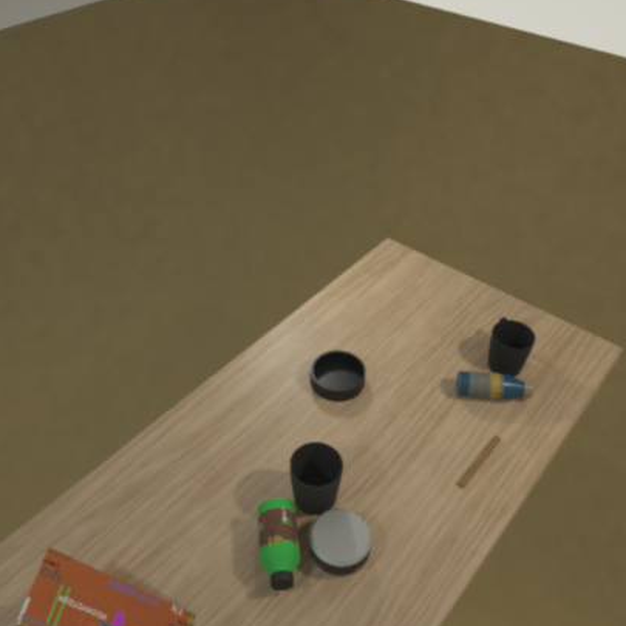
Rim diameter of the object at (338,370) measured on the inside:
8.7 cm
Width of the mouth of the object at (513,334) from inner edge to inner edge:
7.0 cm
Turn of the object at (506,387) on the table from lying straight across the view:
5 degrees
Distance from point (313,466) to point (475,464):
25.4 cm
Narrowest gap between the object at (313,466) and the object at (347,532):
1.0 cm
